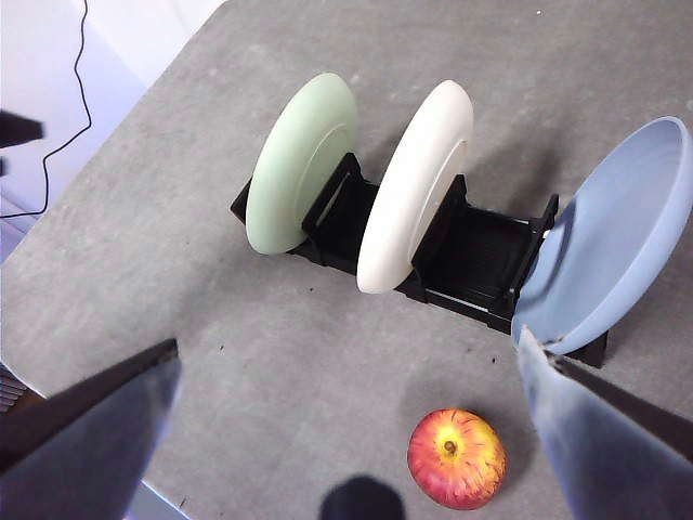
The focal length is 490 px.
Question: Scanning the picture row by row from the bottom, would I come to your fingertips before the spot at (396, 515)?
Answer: No

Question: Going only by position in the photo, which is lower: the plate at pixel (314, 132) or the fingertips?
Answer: The fingertips

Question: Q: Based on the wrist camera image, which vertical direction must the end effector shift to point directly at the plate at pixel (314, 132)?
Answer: Up

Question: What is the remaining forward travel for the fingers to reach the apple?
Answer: Approx. 16.9 cm

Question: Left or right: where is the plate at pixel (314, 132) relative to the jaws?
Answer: Left

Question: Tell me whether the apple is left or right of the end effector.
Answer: Right

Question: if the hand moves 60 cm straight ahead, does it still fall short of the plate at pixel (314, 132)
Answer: No

